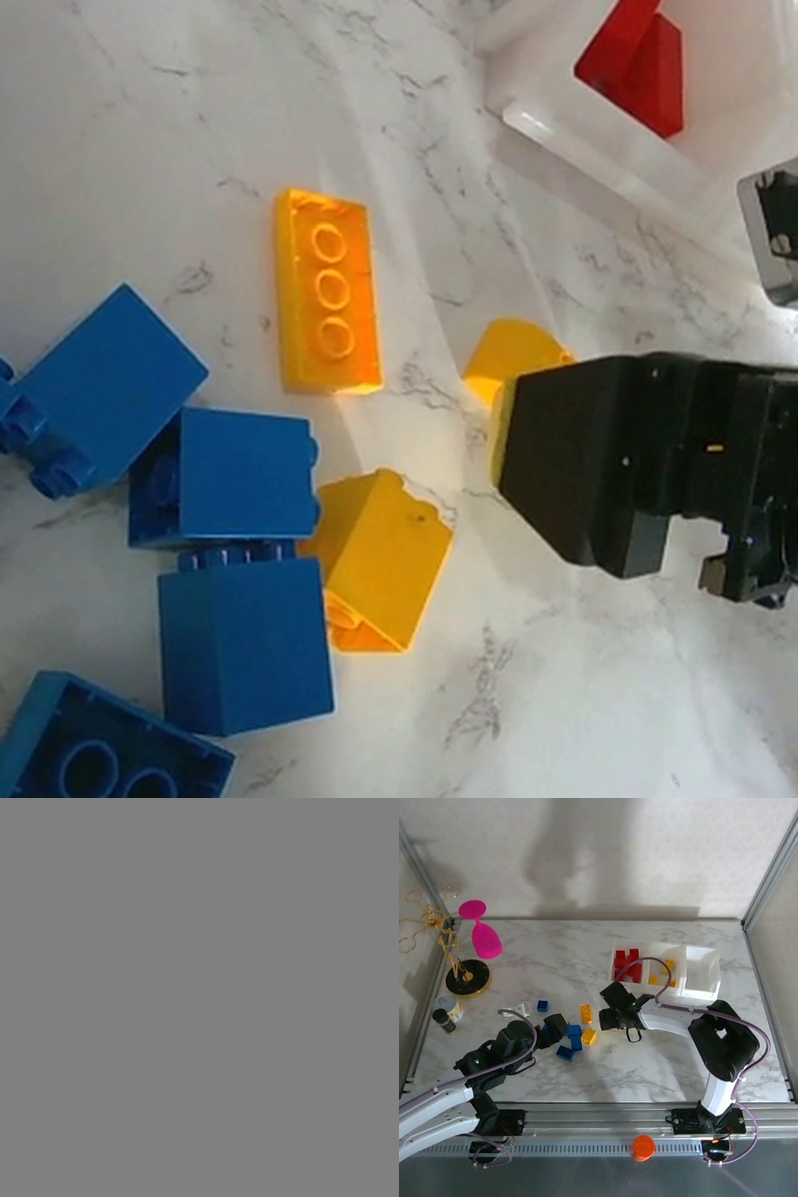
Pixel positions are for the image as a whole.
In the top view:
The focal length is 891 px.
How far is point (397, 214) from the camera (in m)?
0.330
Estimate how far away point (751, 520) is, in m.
0.222
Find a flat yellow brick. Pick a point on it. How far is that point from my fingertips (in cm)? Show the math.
Where the fingertips would meet: at (366, 578), depth: about 9.5 cm
Flat yellow brick: at (327, 291), depth: about 28.7 cm
Ahead = object depth - fingertip depth = 28.7 - 9.5 = 19.2 cm
Right of the fingertips: about -1.1 cm
Down from the fingertips: about -3.3 cm
Total distance = sqrt(ahead^2 + right^2 + down^2) = sqrt(19.2^2 + (-1.1)^2 + (-3.3)^2) = 19.5 cm
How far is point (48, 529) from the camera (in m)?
0.222
